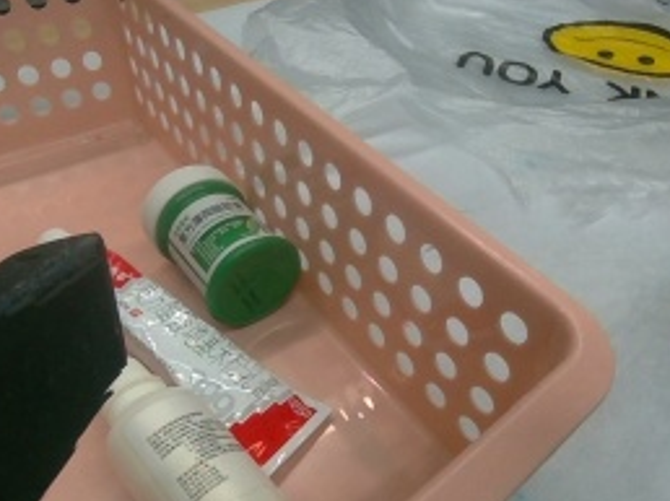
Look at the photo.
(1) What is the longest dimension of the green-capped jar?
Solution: ~6.5cm
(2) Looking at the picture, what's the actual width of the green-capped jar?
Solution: ~3.4cm
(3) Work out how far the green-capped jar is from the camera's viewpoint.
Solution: ~19.8cm
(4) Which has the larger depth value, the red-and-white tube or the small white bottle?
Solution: the red-and-white tube
